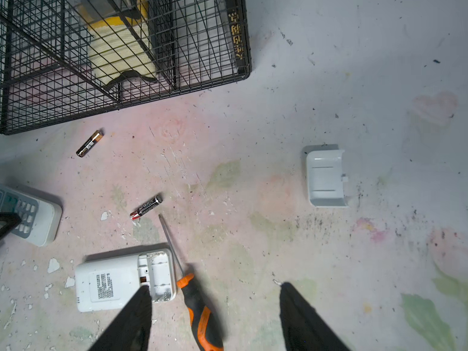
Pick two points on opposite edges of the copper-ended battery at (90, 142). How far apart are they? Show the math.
Physical size ≈ 4.6 cm
Edges: (78, 155), (101, 131)
Apparent size = √((101 − 78)² + (155 − 131)²) = 33 px
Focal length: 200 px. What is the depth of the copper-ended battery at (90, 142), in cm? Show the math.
Distance from the camera = focal length × physical size ÷ apparent size = 200 × 4.6 ÷ 33 = 27.9 cm
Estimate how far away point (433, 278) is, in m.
0.187
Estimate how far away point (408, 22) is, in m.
0.219
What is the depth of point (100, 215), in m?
0.276
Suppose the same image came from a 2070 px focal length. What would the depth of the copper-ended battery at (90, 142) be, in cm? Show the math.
Distance from the camera = focal length × physical size ÷ apparent size = 2070 × 4.6 ÷ 33 = 288.5 cm
